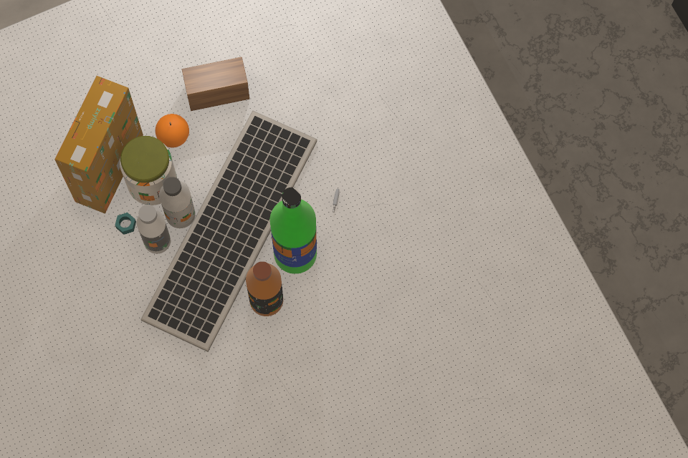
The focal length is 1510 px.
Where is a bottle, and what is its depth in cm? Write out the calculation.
Position in the image: (264, 289)
Opposite edges: (247, 291), (282, 285)
Size in pixels = √((282 − 247)² + (291 − 285)²) = 36 px
True size ≈ 5.8 cm
Depth = focal length × true size / size in pixels = 1510 × 5.8 / 36 = 243.3 cm
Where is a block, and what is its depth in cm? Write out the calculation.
Position in the image: (216, 84)
Opposite edges: (186, 89), (246, 77)
Size in pixels = √((246 − 186)² + (89 − 77)²) = 61 px
True size ≈ 10.8 cm
Depth = focal length × true size / size in pixels = 1510 × 10.8 / 61 = 267.3 cm
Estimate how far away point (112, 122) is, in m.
2.51
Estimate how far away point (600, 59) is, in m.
3.51
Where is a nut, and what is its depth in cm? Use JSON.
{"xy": [123, 217], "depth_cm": 266.4}
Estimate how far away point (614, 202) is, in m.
3.40
